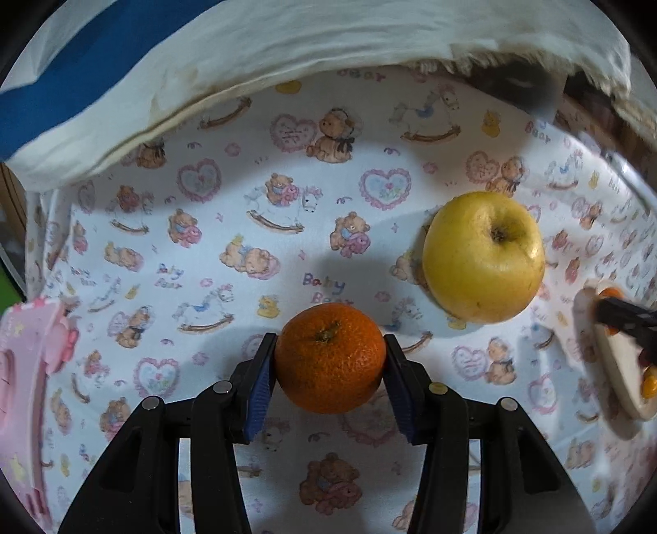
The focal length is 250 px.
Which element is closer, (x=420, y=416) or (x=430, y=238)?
(x=420, y=416)

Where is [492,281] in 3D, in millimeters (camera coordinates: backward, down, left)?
(-113, 4, -87)

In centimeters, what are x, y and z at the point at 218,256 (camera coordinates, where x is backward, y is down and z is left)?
(-18.7, -1.4, 8.6)

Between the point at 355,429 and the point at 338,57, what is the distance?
16.9 cm

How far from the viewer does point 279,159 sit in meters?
0.149

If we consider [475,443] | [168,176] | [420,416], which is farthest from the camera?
[168,176]

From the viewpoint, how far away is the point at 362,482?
9.2 centimetres

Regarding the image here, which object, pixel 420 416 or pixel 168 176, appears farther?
pixel 168 176

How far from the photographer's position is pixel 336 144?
5.62 inches

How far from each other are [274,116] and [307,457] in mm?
190

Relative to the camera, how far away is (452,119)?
4.79 inches

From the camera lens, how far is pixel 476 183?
0.498 ft

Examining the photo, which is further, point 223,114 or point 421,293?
point 421,293

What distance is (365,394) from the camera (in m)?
0.090

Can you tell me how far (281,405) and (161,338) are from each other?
9.6 cm

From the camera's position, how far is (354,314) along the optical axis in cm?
10.4

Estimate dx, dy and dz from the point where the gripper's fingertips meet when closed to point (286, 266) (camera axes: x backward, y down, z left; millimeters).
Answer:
(-56, -40, 30)

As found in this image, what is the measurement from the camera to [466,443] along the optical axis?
0.156 ft

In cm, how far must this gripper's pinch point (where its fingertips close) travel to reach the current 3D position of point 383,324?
4.7

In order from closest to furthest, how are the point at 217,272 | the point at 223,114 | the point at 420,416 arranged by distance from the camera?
the point at 420,416
the point at 223,114
the point at 217,272

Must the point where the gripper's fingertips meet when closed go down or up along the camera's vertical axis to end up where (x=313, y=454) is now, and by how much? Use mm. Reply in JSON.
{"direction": "down", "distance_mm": 55}

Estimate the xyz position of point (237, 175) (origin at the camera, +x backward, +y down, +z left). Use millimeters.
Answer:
(-155, -67, 61)

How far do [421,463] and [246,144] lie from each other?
8.36 inches

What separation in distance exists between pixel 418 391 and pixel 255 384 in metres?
0.054

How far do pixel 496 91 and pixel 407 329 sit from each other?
0.182 meters

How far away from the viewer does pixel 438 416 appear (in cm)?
6.1

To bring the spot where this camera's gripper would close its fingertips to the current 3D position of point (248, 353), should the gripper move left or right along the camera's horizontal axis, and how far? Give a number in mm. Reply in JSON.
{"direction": "left", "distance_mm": 47}
